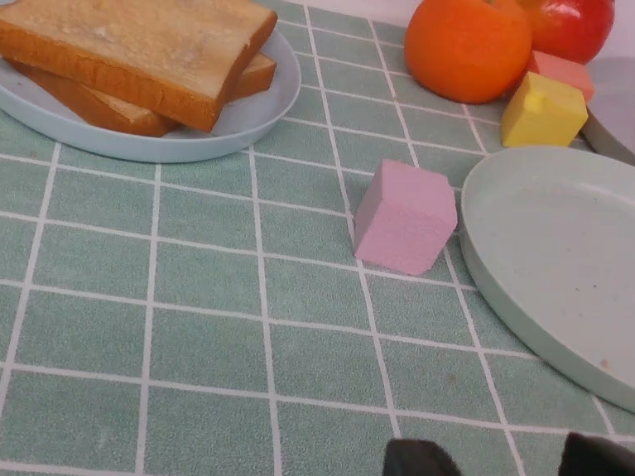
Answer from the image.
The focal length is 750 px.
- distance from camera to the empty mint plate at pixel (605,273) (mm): 371
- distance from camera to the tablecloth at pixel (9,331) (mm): 266
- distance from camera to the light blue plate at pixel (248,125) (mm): 388
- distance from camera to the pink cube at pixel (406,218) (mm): 322
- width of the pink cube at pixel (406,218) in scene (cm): 4.2
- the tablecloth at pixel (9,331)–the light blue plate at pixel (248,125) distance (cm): 18.4
